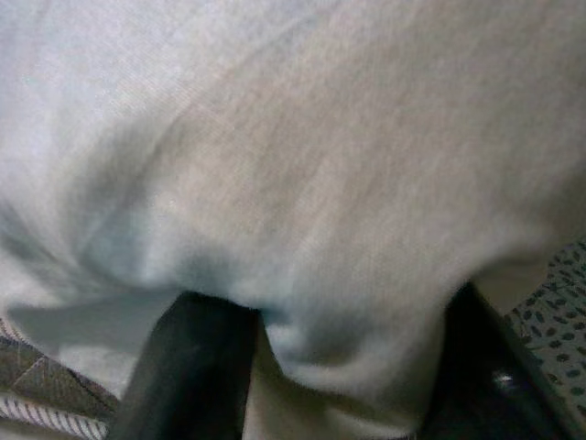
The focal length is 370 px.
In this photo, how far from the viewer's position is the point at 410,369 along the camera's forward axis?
0.061 meters

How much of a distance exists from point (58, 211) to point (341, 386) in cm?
5.8

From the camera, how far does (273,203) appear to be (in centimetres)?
5.5

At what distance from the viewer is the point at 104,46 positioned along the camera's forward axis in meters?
0.062

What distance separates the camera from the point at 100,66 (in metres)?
0.063

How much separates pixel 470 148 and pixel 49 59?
7.5cm

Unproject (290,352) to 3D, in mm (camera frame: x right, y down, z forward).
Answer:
(-1, 24, 64)

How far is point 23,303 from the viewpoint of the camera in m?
0.106

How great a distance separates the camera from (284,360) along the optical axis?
2.63 inches

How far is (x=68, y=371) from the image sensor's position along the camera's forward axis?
159mm

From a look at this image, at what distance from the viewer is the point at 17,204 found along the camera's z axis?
2.70 inches

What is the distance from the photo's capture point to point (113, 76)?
2.39 inches

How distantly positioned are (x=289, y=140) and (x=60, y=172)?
3.9 centimetres

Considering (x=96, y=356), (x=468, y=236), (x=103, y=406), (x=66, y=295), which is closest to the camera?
(x=468, y=236)

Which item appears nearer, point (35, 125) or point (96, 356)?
point (35, 125)

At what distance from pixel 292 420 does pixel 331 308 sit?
0.039 m

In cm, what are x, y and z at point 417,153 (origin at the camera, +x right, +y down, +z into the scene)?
(1.8, -0.9, 5.3)

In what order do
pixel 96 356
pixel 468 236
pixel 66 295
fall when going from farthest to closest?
pixel 96 356 > pixel 66 295 > pixel 468 236

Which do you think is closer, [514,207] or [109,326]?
[514,207]

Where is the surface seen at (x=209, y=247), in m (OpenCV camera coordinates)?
(-0.013, 0.005, 0.057)

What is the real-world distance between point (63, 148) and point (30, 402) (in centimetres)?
17.5
